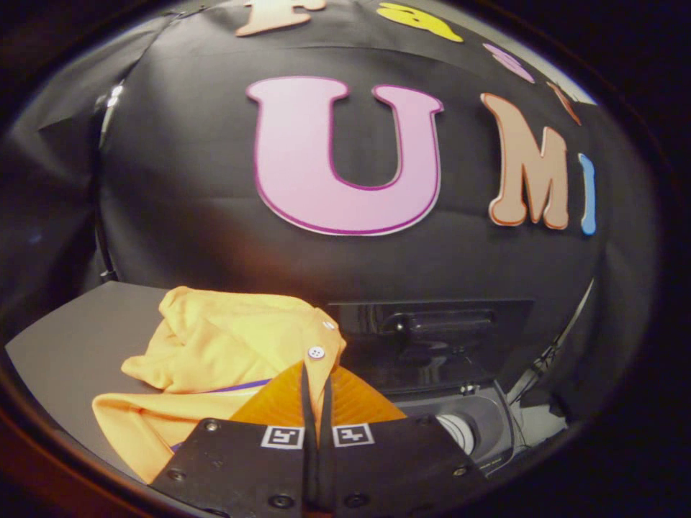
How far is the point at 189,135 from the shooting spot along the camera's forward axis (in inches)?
9.12

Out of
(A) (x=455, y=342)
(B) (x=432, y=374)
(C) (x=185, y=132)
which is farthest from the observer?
(B) (x=432, y=374)

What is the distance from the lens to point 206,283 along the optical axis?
29.9 cm

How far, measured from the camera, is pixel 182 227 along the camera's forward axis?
26.8 cm

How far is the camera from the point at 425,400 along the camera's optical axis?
33.8 centimetres

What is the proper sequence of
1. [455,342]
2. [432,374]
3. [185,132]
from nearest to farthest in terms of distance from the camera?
[185,132]
[455,342]
[432,374]

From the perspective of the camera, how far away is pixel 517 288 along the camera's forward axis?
1.308 ft

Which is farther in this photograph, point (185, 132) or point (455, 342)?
point (455, 342)

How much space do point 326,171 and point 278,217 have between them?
0.302 feet

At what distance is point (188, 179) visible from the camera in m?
0.251

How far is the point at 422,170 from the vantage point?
1.004 feet

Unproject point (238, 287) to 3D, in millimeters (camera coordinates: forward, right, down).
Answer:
(305, -149, 45)

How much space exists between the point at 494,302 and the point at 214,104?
52.5 centimetres

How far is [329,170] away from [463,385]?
49.0 centimetres

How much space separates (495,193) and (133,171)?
0.588 m

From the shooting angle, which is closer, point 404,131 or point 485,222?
point 404,131

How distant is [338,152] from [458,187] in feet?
0.623

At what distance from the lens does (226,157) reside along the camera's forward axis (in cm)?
25.4

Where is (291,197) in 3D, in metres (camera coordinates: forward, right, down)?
(0.282, -0.067, -0.089)

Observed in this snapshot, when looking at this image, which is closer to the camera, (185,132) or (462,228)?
(185,132)

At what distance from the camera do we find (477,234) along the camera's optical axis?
347mm

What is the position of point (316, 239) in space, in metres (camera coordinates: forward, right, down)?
(0.303, -0.037, -0.029)

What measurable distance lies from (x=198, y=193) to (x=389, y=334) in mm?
344
